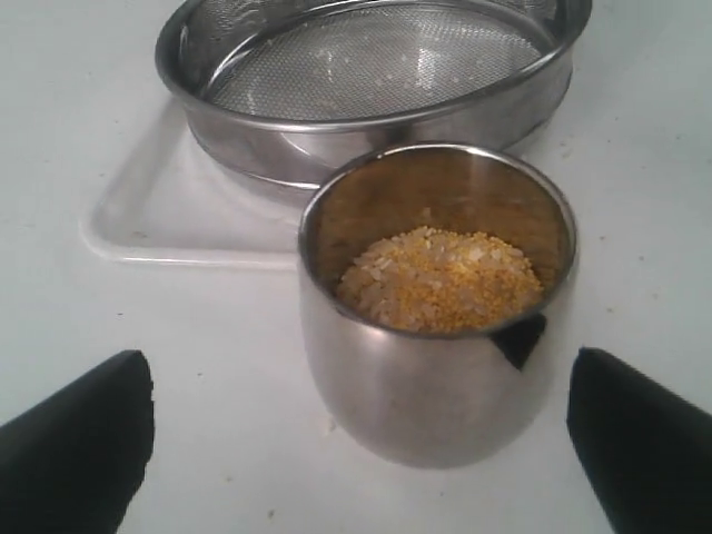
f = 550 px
the on-screen vertical direction for getting the white tray @ (171, 208) to the small shiny steel cup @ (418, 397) is down
Increasing the gripper's distance from the small shiny steel cup requires a lateral move to the left.
Pushing the white tray @ (171, 208) to the small shiny steel cup moves it, in depth from the camera, closer
In the image, the sideways direction toward the white tray @ (171, 208) for the gripper is left.
